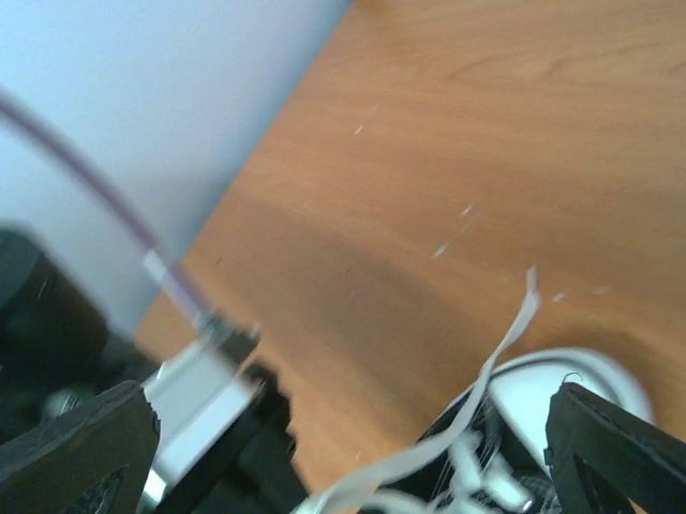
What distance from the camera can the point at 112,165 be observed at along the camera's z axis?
0.613m

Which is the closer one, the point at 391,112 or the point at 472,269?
the point at 472,269

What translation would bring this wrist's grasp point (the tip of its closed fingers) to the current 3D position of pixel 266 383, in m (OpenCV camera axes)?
(-0.040, 0.030, 0.115)

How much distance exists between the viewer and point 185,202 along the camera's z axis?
2.262ft

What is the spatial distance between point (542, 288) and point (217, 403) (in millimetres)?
227

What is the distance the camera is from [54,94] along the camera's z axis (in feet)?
1.800

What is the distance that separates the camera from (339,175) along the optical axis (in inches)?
19.07

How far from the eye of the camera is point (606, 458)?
0.071m

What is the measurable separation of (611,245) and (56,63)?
655mm

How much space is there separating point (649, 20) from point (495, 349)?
0.274m

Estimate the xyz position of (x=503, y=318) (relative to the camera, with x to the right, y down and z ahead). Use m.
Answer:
(0.109, 0.043, 0.286)

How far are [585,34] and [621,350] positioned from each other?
10.46 inches

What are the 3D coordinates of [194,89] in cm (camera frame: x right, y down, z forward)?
(-22.9, -25.7, 64.2)

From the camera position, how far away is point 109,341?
0.208 metres

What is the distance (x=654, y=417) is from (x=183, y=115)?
66.5cm

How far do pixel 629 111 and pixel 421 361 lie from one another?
23.0cm

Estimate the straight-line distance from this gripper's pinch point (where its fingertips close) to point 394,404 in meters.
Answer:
0.232

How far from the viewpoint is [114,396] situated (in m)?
0.080

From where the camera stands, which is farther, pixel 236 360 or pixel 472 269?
pixel 472 269

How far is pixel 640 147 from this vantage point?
276 millimetres

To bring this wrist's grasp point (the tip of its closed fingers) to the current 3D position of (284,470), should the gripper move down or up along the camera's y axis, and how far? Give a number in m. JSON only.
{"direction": "down", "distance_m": 0.057}

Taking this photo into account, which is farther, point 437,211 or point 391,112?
point 391,112

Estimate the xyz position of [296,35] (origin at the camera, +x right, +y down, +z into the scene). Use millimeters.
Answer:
(-79, -370, 699)

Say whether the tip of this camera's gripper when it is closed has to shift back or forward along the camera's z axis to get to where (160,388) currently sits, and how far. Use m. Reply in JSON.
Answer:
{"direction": "forward", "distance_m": 0.032}

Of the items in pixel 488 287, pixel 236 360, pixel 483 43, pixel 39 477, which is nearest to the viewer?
pixel 39 477

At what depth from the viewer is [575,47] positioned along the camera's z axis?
13.64 inches

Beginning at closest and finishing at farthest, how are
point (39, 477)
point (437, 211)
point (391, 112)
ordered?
point (39, 477) → point (437, 211) → point (391, 112)
